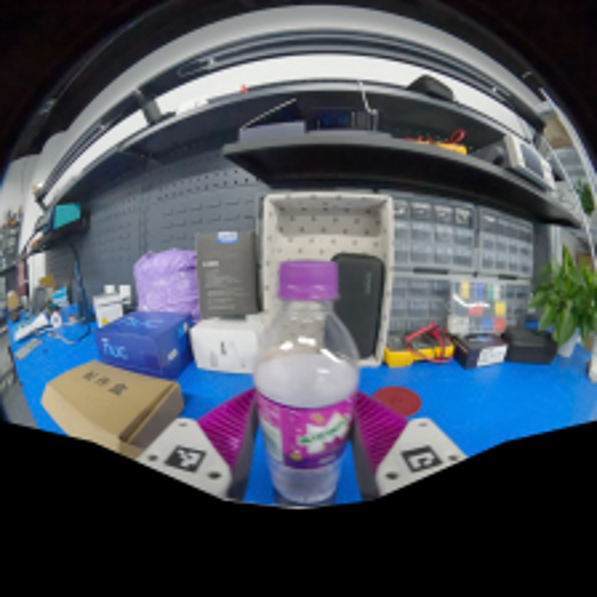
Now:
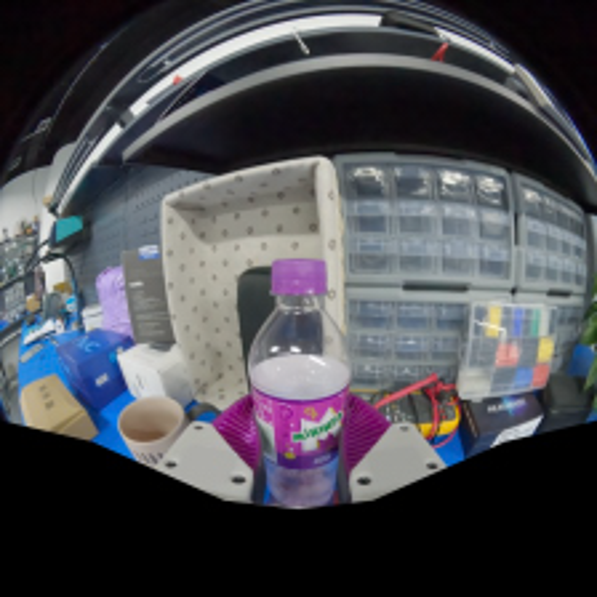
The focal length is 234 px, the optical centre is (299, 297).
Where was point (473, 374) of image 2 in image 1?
[456, 321]
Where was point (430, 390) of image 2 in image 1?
[433, 332]
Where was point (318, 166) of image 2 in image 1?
[387, 201]
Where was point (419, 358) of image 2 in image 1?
[422, 315]
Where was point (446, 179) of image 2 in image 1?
[438, 210]
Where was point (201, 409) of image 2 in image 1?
hidden
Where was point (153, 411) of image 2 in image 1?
hidden
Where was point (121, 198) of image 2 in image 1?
[136, 189]
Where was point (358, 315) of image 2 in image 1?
hidden
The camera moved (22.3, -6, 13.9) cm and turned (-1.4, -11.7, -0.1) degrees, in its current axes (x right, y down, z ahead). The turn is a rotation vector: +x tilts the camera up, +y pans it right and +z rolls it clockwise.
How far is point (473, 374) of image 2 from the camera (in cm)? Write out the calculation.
Same point in image 1: (456, 321)
Lens distortion: too large to triangulate
Depth ≈ 23.2 cm
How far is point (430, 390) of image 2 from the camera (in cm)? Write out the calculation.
Same point in image 1: (433, 332)
Lens distortion: too large to triangulate
Depth ≈ 27.8 cm
